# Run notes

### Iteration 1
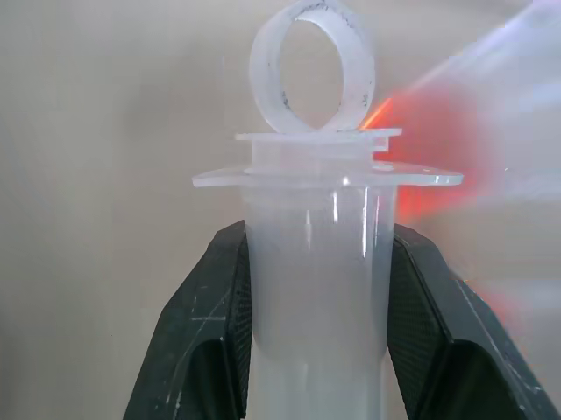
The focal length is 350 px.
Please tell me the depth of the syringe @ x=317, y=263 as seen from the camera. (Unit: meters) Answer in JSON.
{"answer_m": 0.078}


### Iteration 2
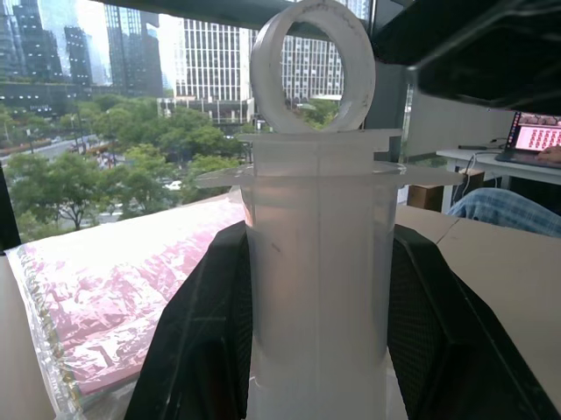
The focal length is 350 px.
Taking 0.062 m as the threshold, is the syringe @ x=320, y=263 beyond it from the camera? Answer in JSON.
{"answer": true}

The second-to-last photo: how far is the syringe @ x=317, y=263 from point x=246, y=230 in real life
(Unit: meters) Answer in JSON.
{"answer_m": 0.019}


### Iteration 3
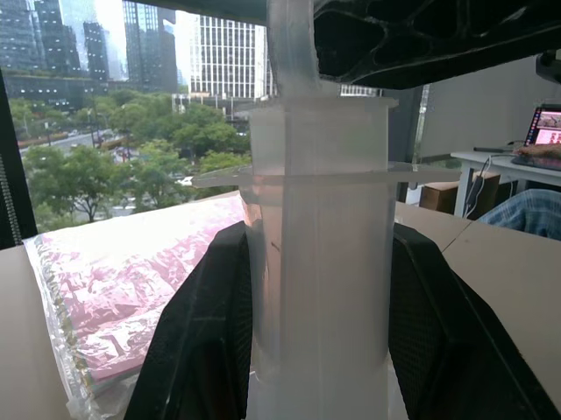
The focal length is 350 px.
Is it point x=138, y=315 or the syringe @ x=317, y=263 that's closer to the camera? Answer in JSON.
{"answer": "syringe @ x=317, y=263"}

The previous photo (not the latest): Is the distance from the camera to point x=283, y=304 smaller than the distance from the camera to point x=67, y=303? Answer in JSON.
{"answer": true}

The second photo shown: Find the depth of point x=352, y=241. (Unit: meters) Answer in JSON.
{"answer_m": 0.077}

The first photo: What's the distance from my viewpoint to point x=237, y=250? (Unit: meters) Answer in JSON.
{"answer_m": 0.078}

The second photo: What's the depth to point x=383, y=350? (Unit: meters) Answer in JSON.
{"answer_m": 0.088}

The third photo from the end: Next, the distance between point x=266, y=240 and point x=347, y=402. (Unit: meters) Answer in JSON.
{"answer_m": 0.044}

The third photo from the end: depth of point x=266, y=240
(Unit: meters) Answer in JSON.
{"answer_m": 0.081}

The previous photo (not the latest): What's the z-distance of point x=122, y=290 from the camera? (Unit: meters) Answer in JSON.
{"answer_m": 0.361}

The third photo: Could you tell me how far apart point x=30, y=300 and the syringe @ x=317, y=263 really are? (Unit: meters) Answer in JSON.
{"answer_m": 0.364}

